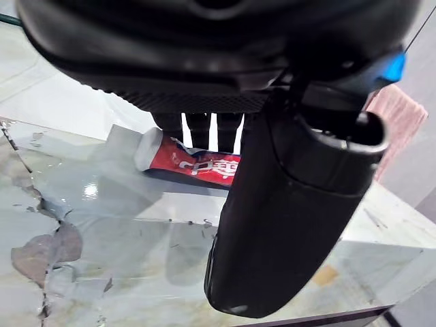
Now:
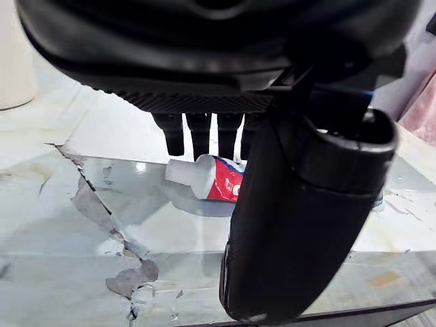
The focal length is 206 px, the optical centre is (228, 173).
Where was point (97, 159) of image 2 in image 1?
[28, 124]
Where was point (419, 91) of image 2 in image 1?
hidden
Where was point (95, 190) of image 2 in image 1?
[17, 149]
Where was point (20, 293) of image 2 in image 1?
out of view
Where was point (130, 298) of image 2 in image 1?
[42, 285]
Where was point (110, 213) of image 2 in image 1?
[31, 171]
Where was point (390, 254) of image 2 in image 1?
hidden
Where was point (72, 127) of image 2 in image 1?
[7, 95]
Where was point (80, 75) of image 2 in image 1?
on the gripper
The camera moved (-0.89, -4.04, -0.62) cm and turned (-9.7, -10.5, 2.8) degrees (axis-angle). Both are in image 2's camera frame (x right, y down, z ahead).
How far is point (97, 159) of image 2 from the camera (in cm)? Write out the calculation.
Match in image 1: (28, 124)
Lens distortion: small
Without the rotation = (28, 124) rotated by (9.7, 10.5, -2.8) degrees = (81, 104)
Shift in y = 104 - 159 = -55 px
Pixels from centre = 104 - 173 = -69 px
Depth = (focal length * move down - pixels from centre * move ahead) / shift = (206 * (-4.04) - (-69) * (-0.62)) / (-55) = (-832.24 - 42.78) / (-55) = -875.02 / (-55) = 15.9 cm
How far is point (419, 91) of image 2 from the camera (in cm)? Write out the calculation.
Match in image 1: hidden, so can't triangulate
Depth: about 57.9 cm
